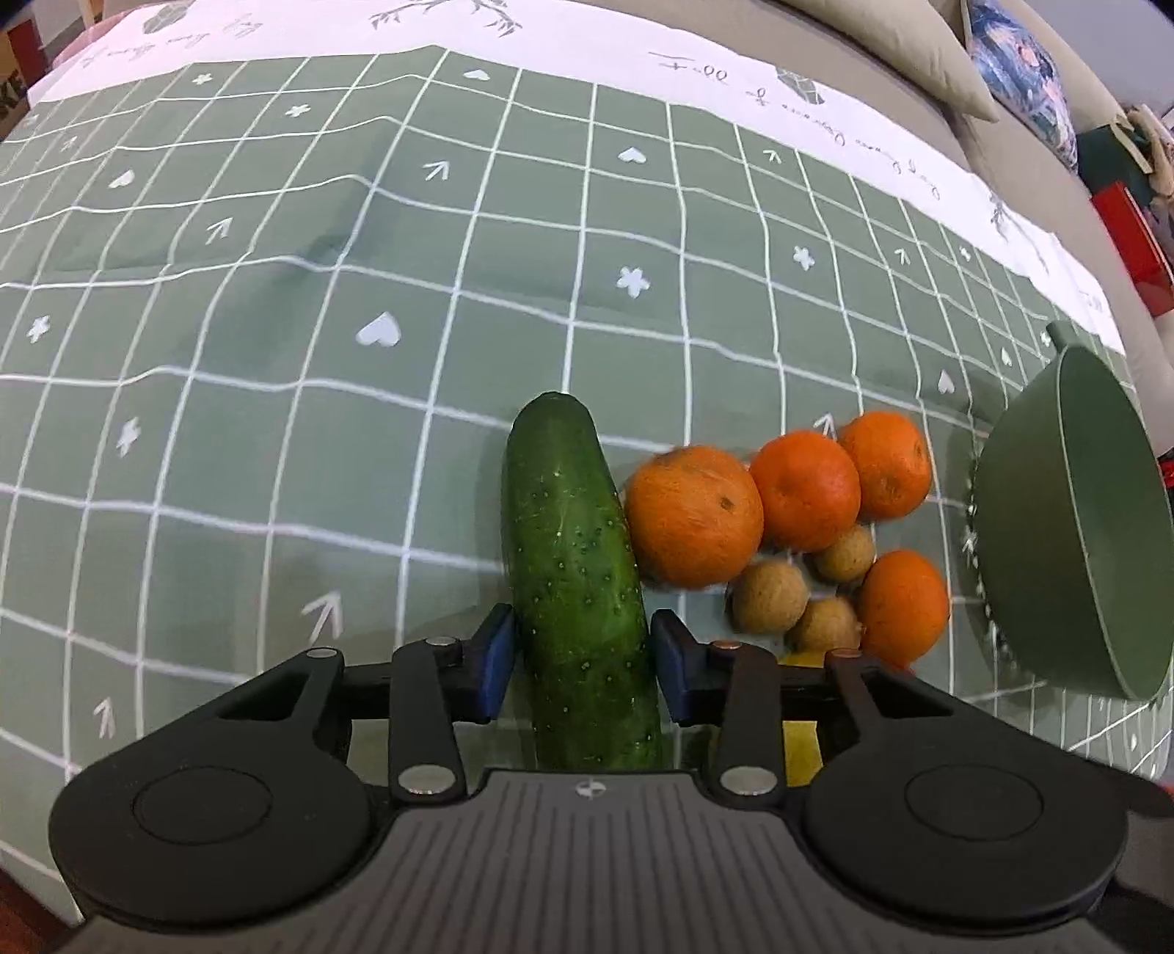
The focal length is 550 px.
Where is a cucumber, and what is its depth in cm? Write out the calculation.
Position in the image: (564, 528)
Opposite edges: (512, 594), (638, 574)
Size in pixels = sqrt((638 - 512)^2 + (594 - 574)^2) = 128 px
Real size ≈ 3.4 cm
Depth = focal length * real size / size in pixels = 550 * 3.4 / 128 = 14.6 cm
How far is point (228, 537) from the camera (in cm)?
14.7
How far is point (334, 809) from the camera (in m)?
0.051
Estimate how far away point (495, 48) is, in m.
0.263
